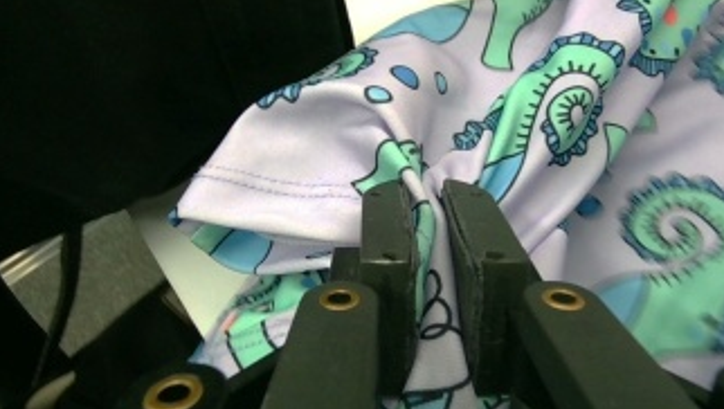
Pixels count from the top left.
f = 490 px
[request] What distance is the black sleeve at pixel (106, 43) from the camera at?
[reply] Around 14.5 cm.
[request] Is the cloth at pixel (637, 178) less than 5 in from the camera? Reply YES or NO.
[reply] NO.
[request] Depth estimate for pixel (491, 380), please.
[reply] The camera is 8.0 cm from pixel (491, 380).
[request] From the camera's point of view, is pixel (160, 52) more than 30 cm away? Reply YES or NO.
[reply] NO.
